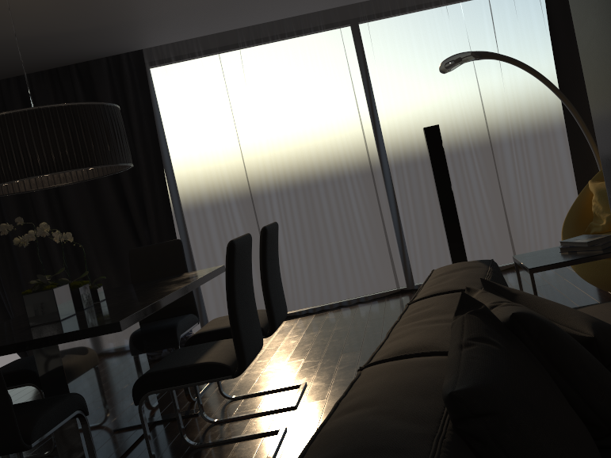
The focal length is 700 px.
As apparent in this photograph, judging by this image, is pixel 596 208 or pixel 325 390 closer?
pixel 325 390

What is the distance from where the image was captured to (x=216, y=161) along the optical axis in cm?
623

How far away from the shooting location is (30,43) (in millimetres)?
4991

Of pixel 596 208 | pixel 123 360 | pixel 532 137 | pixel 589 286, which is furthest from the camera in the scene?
pixel 532 137

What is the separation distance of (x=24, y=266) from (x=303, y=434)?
3716mm

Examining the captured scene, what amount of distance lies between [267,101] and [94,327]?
12.4ft

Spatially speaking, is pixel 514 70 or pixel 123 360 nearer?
pixel 123 360

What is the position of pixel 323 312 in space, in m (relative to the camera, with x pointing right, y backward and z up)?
(0.17, -6.24, -0.75)

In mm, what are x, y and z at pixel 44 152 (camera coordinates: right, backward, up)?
(-1161, -3211, 343)

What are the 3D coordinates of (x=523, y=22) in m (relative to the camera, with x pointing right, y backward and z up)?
(1.94, -6.04, 1.84)

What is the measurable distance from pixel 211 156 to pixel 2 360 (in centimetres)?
265

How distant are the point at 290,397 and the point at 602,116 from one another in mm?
3776

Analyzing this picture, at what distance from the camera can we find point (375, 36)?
20.1 feet

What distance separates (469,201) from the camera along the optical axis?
6.15m

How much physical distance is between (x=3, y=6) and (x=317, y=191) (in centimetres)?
297

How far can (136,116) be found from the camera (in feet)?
19.8

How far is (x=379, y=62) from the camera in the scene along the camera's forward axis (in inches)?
242

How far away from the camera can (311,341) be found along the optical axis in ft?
17.1

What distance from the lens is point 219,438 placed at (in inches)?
137

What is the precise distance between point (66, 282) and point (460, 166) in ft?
12.6

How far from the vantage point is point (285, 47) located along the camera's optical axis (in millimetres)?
6190

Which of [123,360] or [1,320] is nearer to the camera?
[123,360]

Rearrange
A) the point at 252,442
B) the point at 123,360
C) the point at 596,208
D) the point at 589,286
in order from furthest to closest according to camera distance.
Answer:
the point at 589,286
the point at 596,208
the point at 123,360
the point at 252,442
